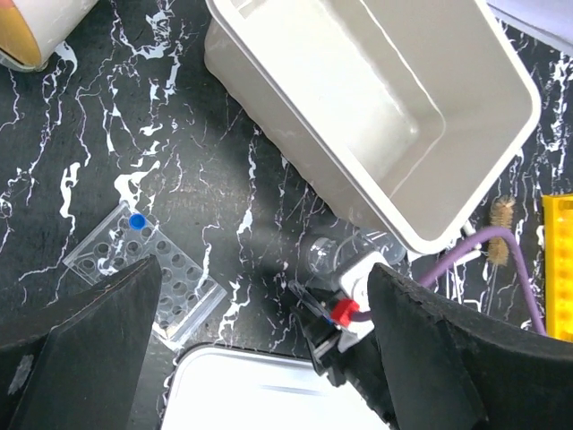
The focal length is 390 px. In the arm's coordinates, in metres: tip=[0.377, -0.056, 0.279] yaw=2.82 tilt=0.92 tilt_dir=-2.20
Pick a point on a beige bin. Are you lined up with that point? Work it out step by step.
Beige bin: pixel (287, 125)
Where the gripper would land if it went straight down: (167, 233)
Gap right in the image: about 0.089 m
Gap up in the image: about 0.096 m
Image right, in the arm's axes = (cos(yaw), sin(yaw)) = (cos(2.82), sin(2.82)) = (-0.949, 0.316)
Image up, in the arm's axes = (-sin(yaw), cos(yaw)) = (-0.316, -0.949)
Move = gap right * image right + gap up * image up = 0.089 * (-0.949, 0.316) + 0.096 * (-0.316, -0.949) = (-0.115, -0.063) m
Goal = tip + move = (0.377, -0.056) + (-0.115, -0.063) = (0.262, -0.119) m
Distance to move = sqrt((-0.115)^2 + (-0.063)^2) = 0.131 m
Lined up (within 0.02 m)? 0.131 >= 0.02, so no
